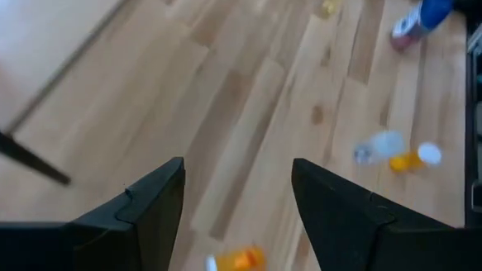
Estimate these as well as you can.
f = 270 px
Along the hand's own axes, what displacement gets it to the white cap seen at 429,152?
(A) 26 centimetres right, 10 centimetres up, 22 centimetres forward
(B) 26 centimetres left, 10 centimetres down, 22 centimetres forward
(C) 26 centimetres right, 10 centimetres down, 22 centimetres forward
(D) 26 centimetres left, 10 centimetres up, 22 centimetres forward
C
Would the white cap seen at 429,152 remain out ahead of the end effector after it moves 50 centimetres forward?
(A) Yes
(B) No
B
